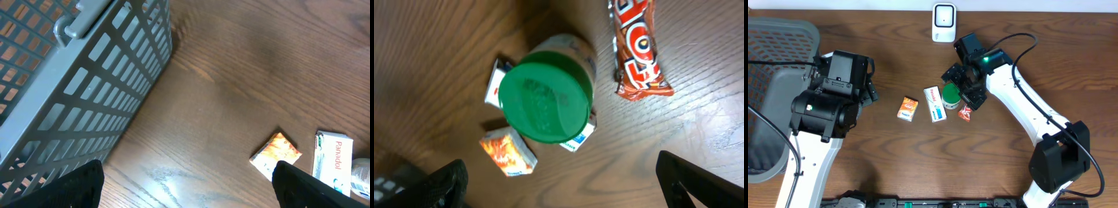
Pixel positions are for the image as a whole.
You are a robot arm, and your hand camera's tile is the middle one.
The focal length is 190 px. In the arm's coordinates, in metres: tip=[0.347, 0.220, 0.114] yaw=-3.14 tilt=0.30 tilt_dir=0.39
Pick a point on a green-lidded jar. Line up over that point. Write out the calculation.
Green-lidded jar: pixel (545, 95)
Going straight down, the gripper lands at: (572, 127)
Gap right in the picture ≈ -0.018 m
Gap up in the picture ≈ 0.022 m
Picture right, in the arm's axes = (cos(yaw), sin(yaw)) = (cos(-3.14), sin(-3.14)) = (-1.000, -0.002)
Picture up, in the arm's axes = (-sin(yaw), cos(yaw)) = (0.002, -1.000)
Move = gap right · picture right + gap up · picture up = -0.018 · (-1.000, -0.002) + 0.022 · (0.002, -1.000) = (0.018, -0.022) m
Goal = tip + move = (0.347, 0.220) + (0.018, -0.022) = (0.365, 0.198) m
Length of the move = √(0.018² + (-0.022)²) = 0.028 m
Lined up to begin with (within 0.02 m)? 0.028 ≥ 0.02, so no
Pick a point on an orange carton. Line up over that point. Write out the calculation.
Orange carton: pixel (508, 151)
Going straight down, the gripper lands at: (572, 127)
Gap right in the picture ≈ -0.094 m
Gap up in the picture ≈ -0.103 m
Picture right, in the arm's axes = (cos(yaw), sin(yaw)) = (cos(-3.14), sin(-3.14)) = (-1.000, -0.002)
Picture up, in the arm's axes = (-sin(yaw), cos(yaw)) = (0.002, -1.000)
Move = gap right · picture right + gap up · picture up = -0.094 · (-1.000, -0.002) + (-0.103) · (0.002, -1.000) = (0.094, 0.103) m
Goal = tip + move = (0.347, 0.220) + (0.094, 0.103) = (0.441, 0.323) m
Length of the move = √(0.094² + 0.103²) = 0.139 m
Lined up to begin with (within 0.02 m)? 0.139 ≥ 0.02, so no
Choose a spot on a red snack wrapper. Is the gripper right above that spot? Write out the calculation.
Red snack wrapper: pixel (639, 49)
Going straight down, the gripper lands at: (572, 127)
Gap right in the picture ≈ 0.037 m
Gap up in the picture ≈ 0.042 m
Picture right, in the arm's axes = (cos(yaw), sin(yaw)) = (cos(-3.14), sin(-3.14)) = (-1.000, -0.002)
Picture up, in the arm's axes = (-sin(yaw), cos(yaw)) = (0.002, -1.000)
Move = gap right · picture right + gap up · picture up = 0.037 · (-1.000, -0.002) + 0.042 · (0.002, -1.000) = (-0.037, -0.042) m
Goal = tip + move = (0.347, 0.220) + (-0.037, -0.042) = (0.310, 0.178) m
Length of the move = √((-0.037)² + (-0.042)²) = 0.056 m
Lined up (within 0.02 m)? 0.056 ≥ 0.02, so no
